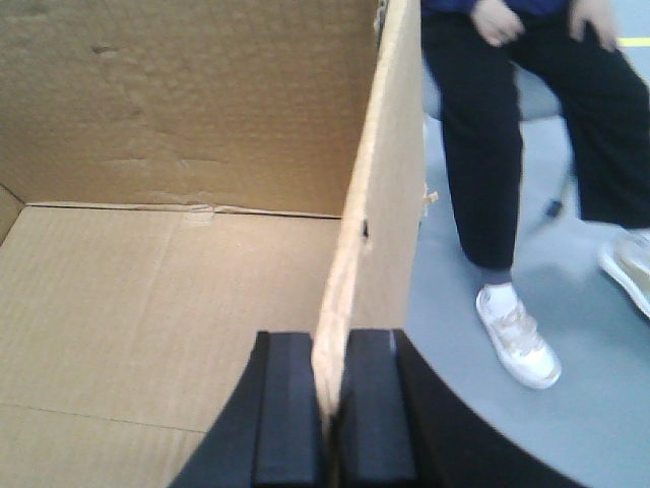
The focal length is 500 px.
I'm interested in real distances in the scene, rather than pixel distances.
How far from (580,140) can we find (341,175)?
82.3 cm

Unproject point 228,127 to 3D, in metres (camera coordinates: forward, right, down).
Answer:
(0.300, -0.057, -0.059)

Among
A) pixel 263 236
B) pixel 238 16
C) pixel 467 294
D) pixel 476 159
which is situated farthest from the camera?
pixel 467 294

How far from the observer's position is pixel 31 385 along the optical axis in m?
0.33

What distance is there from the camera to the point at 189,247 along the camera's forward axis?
1.193ft

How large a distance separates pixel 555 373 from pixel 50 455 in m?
0.99

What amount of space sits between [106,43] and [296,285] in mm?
184

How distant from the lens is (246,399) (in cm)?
9.0

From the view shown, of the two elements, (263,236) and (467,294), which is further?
(467,294)

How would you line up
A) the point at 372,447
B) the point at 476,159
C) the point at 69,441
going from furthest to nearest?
the point at 476,159, the point at 69,441, the point at 372,447

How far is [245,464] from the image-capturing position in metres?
0.07

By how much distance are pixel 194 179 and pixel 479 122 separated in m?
0.71

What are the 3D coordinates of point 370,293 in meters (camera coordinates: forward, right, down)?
(0.135, 0.012, 0.018)

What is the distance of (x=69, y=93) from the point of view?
0.29 m

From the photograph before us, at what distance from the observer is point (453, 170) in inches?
39.36

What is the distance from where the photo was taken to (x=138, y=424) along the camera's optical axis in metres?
0.30

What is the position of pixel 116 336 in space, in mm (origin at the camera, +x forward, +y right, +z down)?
(333, -137, 72)

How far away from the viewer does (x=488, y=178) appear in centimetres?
96.6

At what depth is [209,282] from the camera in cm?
34.7

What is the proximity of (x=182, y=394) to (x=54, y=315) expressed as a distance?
0.12m

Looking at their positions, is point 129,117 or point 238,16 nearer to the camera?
point 238,16

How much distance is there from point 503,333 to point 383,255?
1008mm

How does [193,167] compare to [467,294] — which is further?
[467,294]
